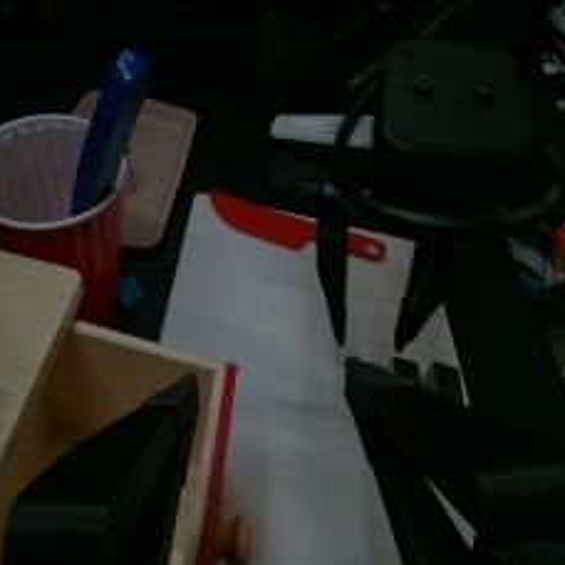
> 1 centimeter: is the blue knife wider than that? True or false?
True.
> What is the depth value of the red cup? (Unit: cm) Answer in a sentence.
Its depth is about 28.8 centimeters.
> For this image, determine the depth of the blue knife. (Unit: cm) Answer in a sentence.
It's roughly 19.8 centimeters from the lens.
